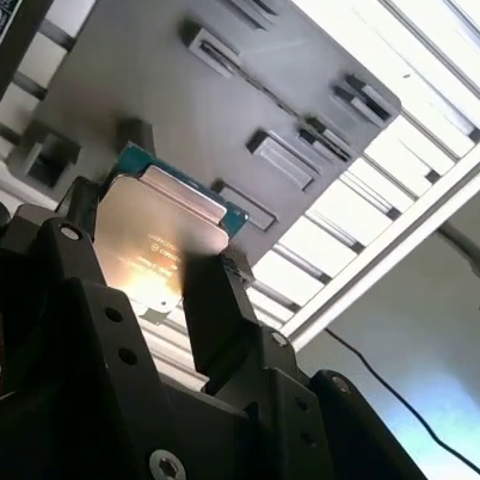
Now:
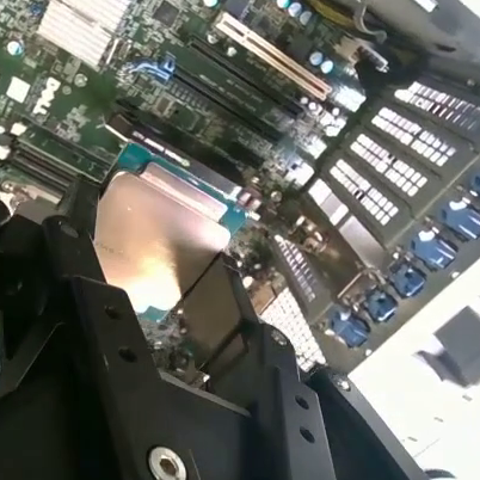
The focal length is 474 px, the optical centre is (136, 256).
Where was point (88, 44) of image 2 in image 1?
out of view
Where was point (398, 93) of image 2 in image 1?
out of view
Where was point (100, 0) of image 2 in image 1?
out of view
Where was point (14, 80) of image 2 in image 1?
out of view
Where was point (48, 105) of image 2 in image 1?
out of view
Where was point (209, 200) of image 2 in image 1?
moved
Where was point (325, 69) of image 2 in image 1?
out of view
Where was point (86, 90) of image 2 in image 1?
out of view
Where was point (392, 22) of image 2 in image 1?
out of view
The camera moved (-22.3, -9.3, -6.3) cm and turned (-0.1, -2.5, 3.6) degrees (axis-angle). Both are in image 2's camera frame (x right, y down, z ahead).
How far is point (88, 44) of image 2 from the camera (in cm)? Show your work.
In image 1: out of view, so can't triangulate
Depth ≈ 29.3 cm
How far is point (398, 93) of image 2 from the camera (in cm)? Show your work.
In image 1: out of view, so can't triangulate
Depth ≈ 30.1 cm
